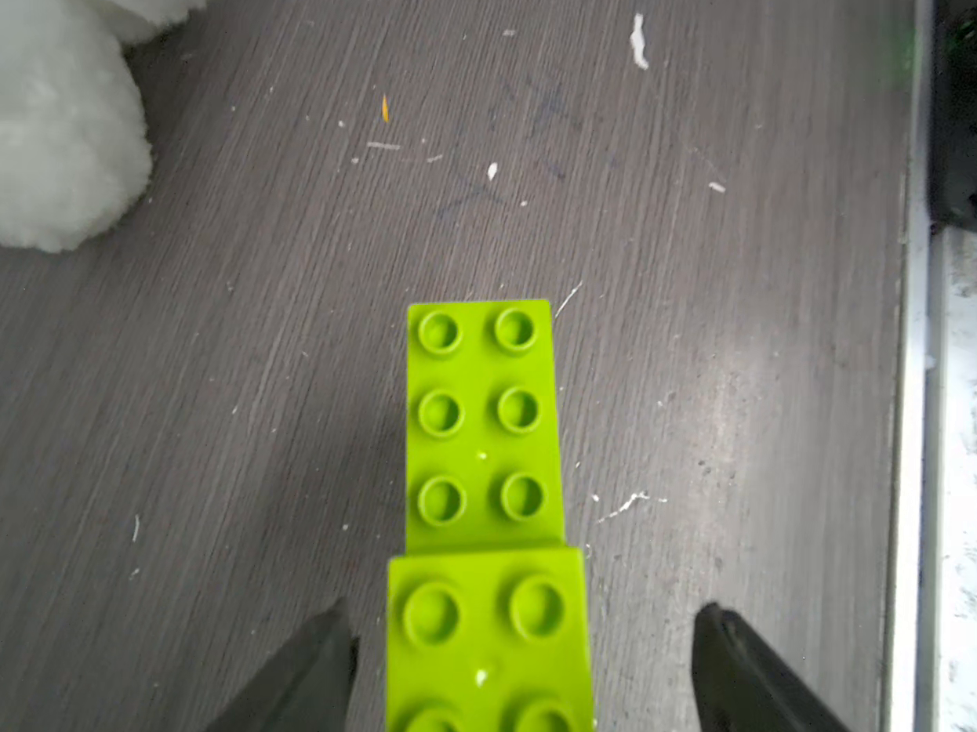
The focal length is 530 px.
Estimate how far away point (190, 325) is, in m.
0.238
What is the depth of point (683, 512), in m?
0.228
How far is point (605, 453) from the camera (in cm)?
23.2
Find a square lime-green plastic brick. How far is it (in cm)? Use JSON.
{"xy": [491, 672], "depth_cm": 8.0}
